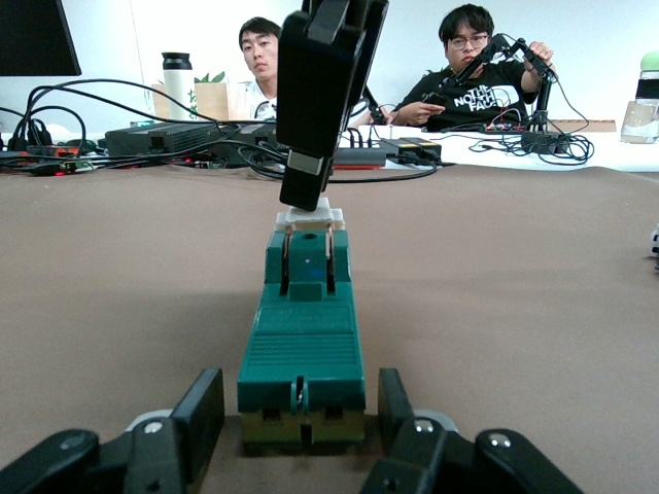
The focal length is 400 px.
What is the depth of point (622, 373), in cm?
17.7
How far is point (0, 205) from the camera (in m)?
0.448
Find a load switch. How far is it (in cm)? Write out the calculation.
Pixel: (302, 351)
Edges: (251, 331), (358, 326)
Apparent size = √((358 - 251)² + (331 - 326)²) = 107 px
True size ≈ 4.2 cm
Distance = focal length × true size / apparent size = 400 × 4.2 / 107 = 15.7 cm
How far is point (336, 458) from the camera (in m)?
0.137
